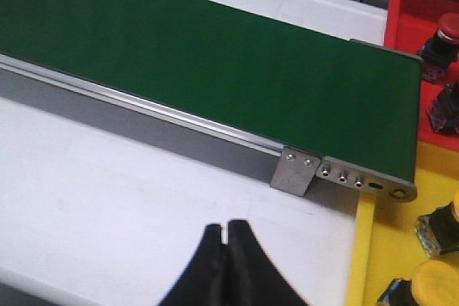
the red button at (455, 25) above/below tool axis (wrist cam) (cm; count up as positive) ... 2.6
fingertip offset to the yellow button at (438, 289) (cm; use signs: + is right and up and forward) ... 14.2, -12.6, 13.9
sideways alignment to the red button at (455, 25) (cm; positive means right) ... 24.0
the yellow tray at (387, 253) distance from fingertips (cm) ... 30.8
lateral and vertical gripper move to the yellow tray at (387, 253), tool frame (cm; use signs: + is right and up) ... 14.1, -15.7
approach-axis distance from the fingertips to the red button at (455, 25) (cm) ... 36.9
